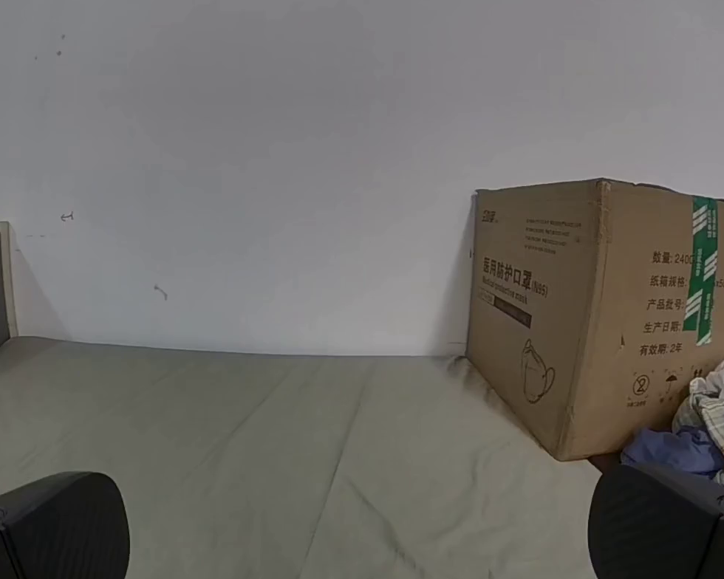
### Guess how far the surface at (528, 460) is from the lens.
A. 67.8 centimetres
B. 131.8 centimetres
A

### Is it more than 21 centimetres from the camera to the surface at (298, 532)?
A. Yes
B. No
A

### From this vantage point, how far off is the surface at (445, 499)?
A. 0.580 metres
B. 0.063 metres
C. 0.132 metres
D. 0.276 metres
A

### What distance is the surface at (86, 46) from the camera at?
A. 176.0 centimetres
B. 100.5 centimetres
B

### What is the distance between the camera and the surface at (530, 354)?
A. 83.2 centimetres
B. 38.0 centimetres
A

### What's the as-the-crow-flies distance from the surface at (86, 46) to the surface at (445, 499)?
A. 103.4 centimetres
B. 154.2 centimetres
B

